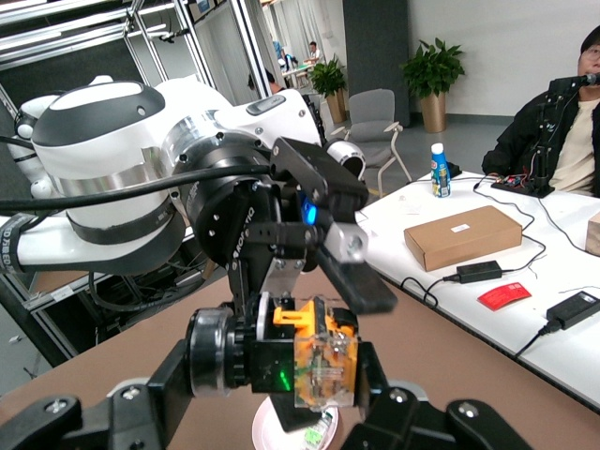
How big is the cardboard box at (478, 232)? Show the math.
Real span: about 30.5 cm
Opposite edges: (412, 251), (515, 222)
Apparent span = sqrt((515 - 412)^2 + (251 - 222)^2) = 107 px
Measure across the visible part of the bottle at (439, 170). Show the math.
Real span: about 21.0 cm
Opposite edges: (438, 142), (441, 197)
Apparent span = sqrt((441 - 438)^2 + (197 - 142)^2) = 55 px
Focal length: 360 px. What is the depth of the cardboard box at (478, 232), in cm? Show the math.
Depth = focal length * real span / apparent span = 360 * 30.5 / 107 = 102.6 cm
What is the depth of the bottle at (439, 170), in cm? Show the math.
Depth = focal length * real span / apparent span = 360 * 21.0 / 55 = 137.5 cm
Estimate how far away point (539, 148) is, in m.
1.245
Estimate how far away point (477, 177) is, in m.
1.488
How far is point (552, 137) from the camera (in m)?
1.214
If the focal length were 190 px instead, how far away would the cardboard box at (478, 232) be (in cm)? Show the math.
Depth = focal length * real span / apparent span = 190 * 30.5 / 107 = 54.2 cm
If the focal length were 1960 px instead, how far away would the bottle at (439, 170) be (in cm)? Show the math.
Depth = focal length * real span / apparent span = 1960 * 21.0 / 55 = 748.4 cm
